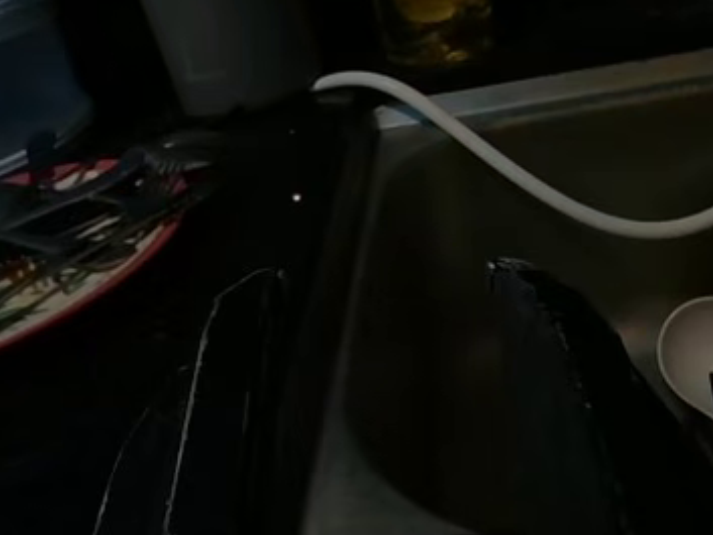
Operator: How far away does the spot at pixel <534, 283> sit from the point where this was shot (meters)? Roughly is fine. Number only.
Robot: 0.10
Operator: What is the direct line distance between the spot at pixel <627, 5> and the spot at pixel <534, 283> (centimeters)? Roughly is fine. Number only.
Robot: 54
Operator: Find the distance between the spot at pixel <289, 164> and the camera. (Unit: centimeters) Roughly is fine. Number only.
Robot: 46
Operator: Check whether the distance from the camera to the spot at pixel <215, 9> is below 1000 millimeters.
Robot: yes
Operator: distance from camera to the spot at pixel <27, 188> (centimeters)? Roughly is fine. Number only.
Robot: 45
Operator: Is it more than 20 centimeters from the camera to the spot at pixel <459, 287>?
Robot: yes
